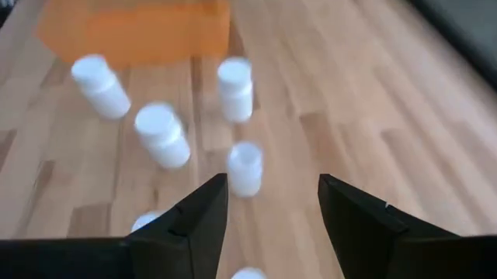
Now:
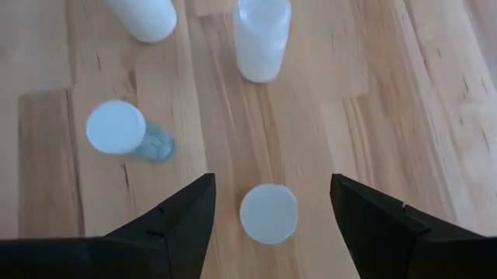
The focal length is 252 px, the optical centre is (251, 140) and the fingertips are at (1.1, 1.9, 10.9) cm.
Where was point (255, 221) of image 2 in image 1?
out of view
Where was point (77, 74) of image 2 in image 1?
[117, 192]
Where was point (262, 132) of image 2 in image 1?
[247, 234]
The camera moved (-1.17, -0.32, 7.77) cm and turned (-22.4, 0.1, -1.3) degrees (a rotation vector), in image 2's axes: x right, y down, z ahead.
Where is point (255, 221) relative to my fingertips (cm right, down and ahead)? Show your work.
Same point in image 1: out of view, so can't triangulate
Depth by eye ≈ 11.1 cm
Right of the camera = (x − centre x) × depth ÷ focal length = (255 − 251) × 11.1 ÷ 252 = 0.2 cm
Down from the camera = (y − centre y) × depth ÷ focal length = (221 − 140) × 11.1 ÷ 252 = 3.6 cm
From the fingertips = (right, down, depth) − fingertips = (0.2, 3.6, 11.1) − (1.1, 1.9, 10.9) = (-0.9, 1.7, 0.2) cm
Would the fingertips close on that exact spot? maybe
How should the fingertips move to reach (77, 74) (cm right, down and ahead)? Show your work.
Same point in image 1: (117, 192)
Lens distortion: small
Corrected for the turn = (117, 192) rotated by (22.4, -0.1, 1.3) degrees = (117, 89)
Shift in x = 117 − 77 = 40 px
Pixels from centre = 117 − 251 = -134 px
Depth = (focal length × move right − pixels from centre × move ahead) ÷ shift = (252 × (-1.17) − (-134) × 7.77) ÷ 40 = (-294.84 − (-1041.18)) ÷ 40 = 746.34 ÷ 40 = 18.7 cm
Right of the camera ≈ -13.1 cm
Down from the camera ≈ -5.0 cm
From the fingertips = (right, down, depth) − fingertips = (-13.1, -5.0, 18.7) − (1.1, 1.9, 10.9) = (-14.2, -6.9, 7.8) cm
Would the fingertips close on that exact spot? no
